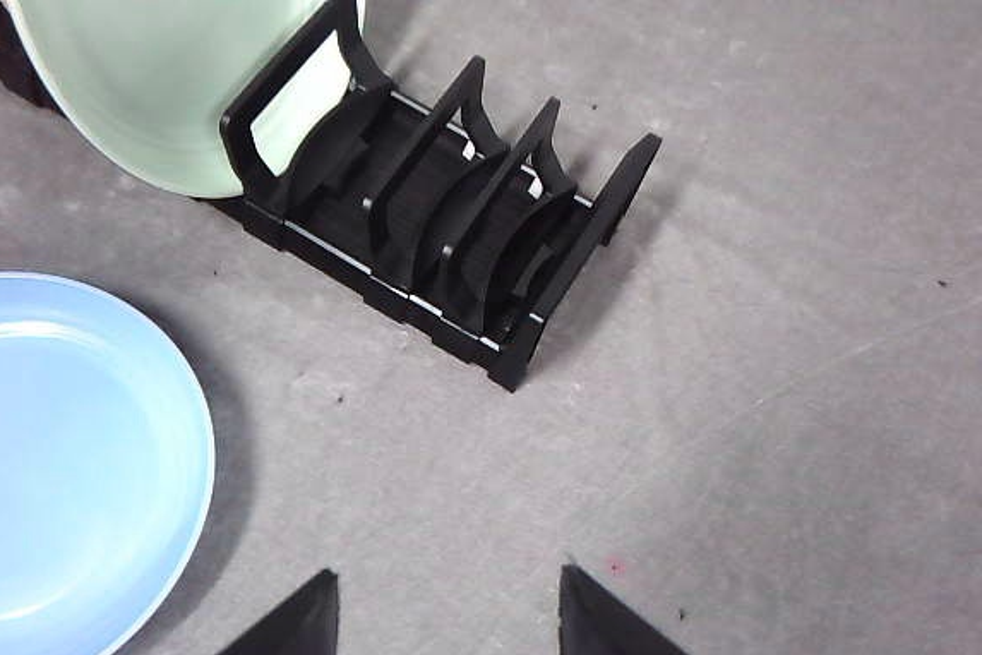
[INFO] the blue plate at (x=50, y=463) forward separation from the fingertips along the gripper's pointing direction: 22 cm.
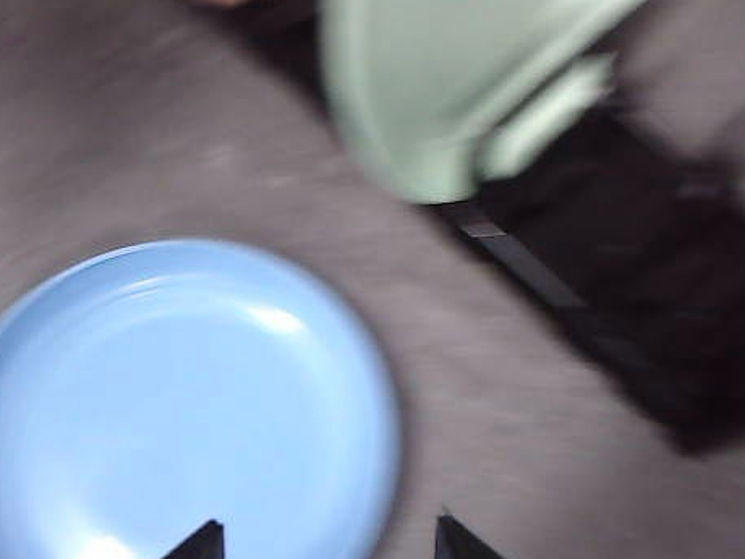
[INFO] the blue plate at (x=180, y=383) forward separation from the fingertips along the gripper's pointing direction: 22 cm.
